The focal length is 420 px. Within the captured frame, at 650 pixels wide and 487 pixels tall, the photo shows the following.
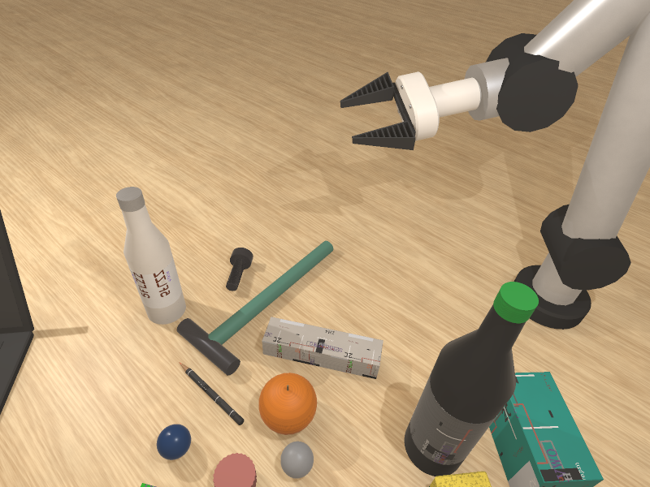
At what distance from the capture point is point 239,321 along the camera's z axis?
64.1 centimetres

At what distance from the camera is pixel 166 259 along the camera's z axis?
1.917 feet

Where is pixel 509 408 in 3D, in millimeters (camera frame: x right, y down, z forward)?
(225, 202, 512)

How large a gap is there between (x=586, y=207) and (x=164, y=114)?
3.435 ft

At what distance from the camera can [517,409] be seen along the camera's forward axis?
1.637 ft

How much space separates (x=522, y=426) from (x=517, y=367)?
6.50 inches

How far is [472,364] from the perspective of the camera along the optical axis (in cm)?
38.2

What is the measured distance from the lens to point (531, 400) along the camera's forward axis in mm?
508

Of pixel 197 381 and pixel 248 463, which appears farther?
pixel 197 381

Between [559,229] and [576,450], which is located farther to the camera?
[559,229]

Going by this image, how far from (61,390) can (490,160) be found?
3.354 feet

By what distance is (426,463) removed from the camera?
502 mm

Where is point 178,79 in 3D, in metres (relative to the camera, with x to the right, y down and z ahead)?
(-0.469, -0.524, 1.338)

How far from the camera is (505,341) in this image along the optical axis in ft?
1.168

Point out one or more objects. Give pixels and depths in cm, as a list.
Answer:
- bottle [150, 260]: 56.5 cm
- bolt [240, 265]: 72.2 cm
- ball [174, 441]: 49.3 cm
- box [541, 437]: 47.5 cm

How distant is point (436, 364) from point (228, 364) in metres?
0.297

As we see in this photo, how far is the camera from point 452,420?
1.382 ft

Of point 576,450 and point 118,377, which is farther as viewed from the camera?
point 118,377
